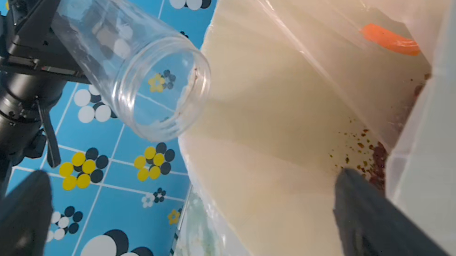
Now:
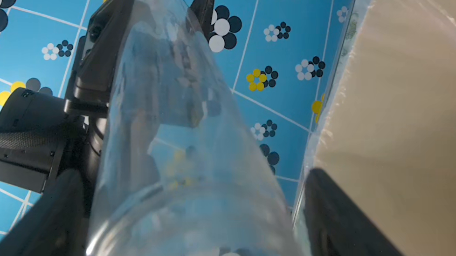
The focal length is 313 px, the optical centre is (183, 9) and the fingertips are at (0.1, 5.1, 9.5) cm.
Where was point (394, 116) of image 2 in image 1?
[239, 71]
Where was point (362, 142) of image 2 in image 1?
[220, 90]
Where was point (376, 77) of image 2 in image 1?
[227, 44]
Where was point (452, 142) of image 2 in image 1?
[274, 88]
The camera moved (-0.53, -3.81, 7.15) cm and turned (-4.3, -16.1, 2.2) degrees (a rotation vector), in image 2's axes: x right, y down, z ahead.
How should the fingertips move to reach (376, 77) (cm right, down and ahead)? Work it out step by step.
Same point in image 1: (227, 44)
Lens distortion: small
Without the rotation = (227, 44) rotated by (4.3, 16.1, -2.2) degrees = (324, 19)
Parallax in y = 19 - 77 = -58 px
Pixels from centre = 19 - 9 = 10 px
Depth = (focal length * move down - pixels from centre * move ahead) / parallax = (313 * (-3.81) - 10 * 7.15) / (-58) = (-1192.53 - 71.5) / (-58) = -1264.03 / (-58) = 21.8 cm
Right of the camera: about 13.4 cm
Down from the camera: about 4.4 cm
From the fingertips = (right, down, depth) - fingertips = (13.4, 4.4, 21.8) - (0.1, 5.1, 9.5) = (13.3, -0.7, 12.3) cm
If I closed now, would that point be between the fingertips? no
